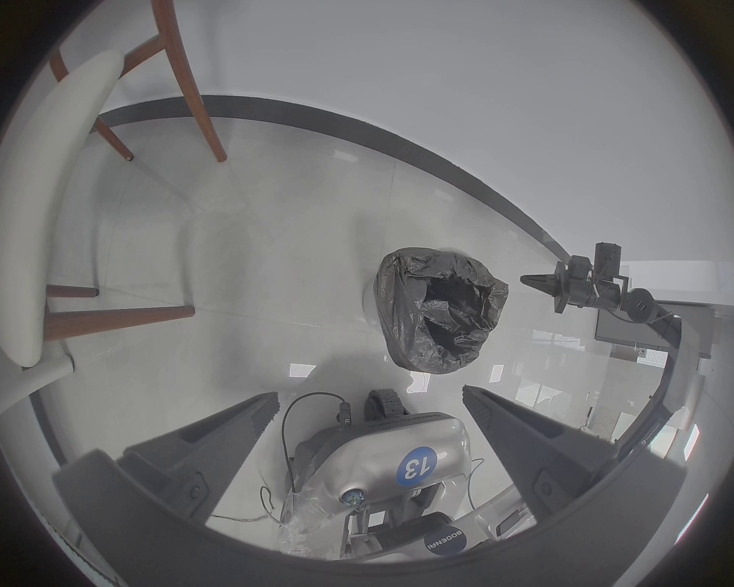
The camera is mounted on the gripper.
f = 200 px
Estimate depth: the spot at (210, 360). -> 39.7 centimeters
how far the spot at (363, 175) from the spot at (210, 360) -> 63.3 centimeters
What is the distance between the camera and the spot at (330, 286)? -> 49.1 centimeters
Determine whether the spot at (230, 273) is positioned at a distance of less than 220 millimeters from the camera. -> no
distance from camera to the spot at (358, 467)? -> 27.5 centimeters
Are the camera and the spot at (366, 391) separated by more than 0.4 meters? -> yes
